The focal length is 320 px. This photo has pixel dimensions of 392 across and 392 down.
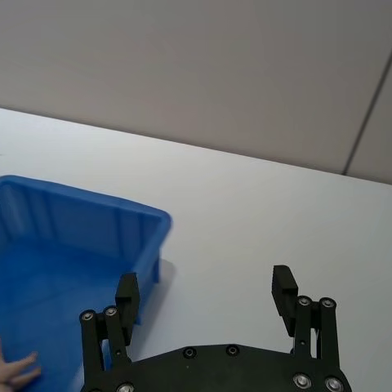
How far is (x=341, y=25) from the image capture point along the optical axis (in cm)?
39.6

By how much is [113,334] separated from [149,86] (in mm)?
445

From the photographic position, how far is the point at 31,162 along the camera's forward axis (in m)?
0.460

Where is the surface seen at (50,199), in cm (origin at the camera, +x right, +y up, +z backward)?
(-13.8, -0.4, -30.6)

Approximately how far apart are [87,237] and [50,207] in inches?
1.81

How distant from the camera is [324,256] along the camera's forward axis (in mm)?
359

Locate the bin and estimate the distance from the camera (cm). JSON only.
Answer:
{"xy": [59, 213], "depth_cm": 31.5}

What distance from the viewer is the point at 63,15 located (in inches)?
19.04

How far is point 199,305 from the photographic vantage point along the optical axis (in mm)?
298

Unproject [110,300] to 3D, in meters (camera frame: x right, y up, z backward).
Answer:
(-0.077, -0.095, -0.290)

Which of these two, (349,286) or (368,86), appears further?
(368,86)

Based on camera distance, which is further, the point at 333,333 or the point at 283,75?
the point at 283,75

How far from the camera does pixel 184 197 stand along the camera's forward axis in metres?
0.427

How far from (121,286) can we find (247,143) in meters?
0.405

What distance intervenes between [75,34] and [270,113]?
12.78 inches

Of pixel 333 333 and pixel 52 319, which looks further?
pixel 52 319

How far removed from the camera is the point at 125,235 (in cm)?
30.8

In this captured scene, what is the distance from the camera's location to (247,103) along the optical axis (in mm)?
485
